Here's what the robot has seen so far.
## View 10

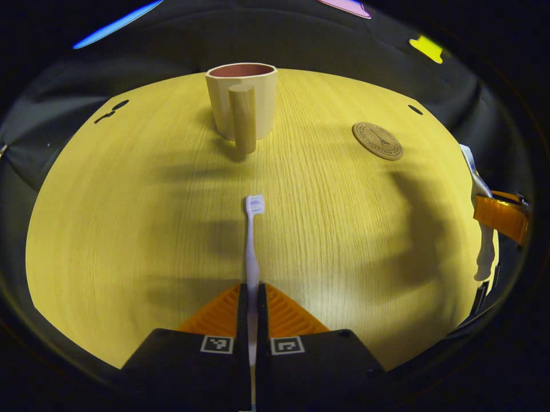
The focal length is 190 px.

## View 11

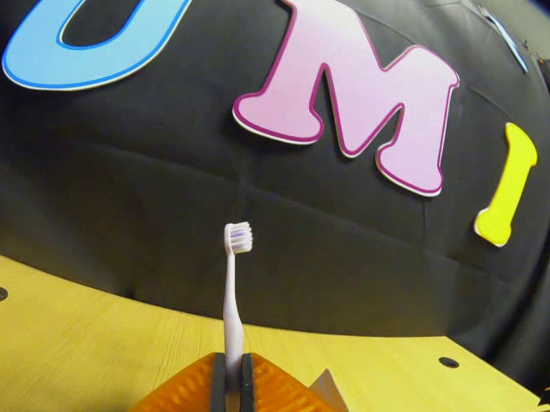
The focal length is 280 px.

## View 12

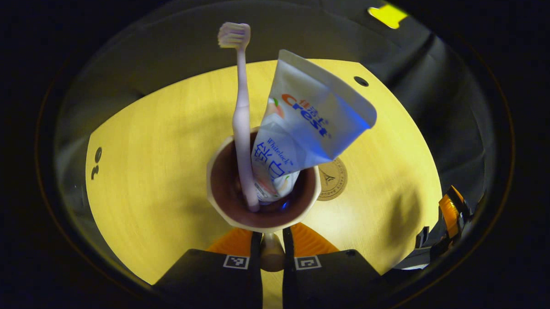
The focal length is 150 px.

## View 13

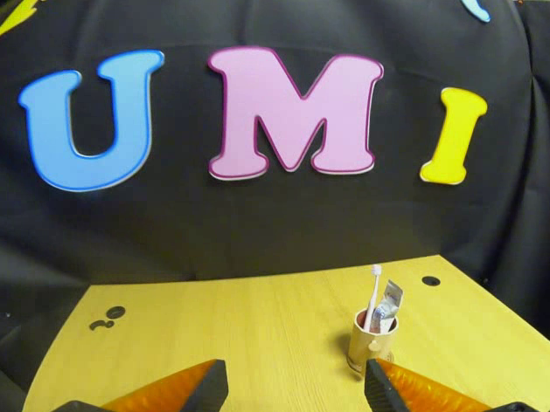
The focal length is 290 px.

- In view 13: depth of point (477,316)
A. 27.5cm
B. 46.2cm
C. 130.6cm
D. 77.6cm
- B
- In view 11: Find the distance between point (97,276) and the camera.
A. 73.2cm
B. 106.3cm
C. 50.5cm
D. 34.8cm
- D
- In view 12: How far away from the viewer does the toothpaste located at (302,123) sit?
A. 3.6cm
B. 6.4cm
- B
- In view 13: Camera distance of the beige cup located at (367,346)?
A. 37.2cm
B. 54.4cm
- A
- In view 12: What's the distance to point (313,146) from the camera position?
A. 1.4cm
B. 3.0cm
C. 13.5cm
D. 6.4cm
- D
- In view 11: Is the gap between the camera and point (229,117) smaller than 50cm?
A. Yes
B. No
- A
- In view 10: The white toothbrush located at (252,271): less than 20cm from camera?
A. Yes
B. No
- A
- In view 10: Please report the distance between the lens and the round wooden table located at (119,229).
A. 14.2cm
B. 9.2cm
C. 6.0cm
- A
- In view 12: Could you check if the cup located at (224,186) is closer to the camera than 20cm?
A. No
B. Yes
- B
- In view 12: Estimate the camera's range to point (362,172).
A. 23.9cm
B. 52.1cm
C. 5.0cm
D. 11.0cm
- A
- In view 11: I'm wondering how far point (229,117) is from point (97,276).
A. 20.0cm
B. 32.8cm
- B
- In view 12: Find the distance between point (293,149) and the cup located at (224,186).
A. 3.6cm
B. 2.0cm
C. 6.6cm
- C
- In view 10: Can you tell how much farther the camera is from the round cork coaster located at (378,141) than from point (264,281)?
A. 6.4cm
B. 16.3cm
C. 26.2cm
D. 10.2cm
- D
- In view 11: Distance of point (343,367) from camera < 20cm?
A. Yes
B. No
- B
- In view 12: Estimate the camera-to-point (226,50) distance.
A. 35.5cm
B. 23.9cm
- B
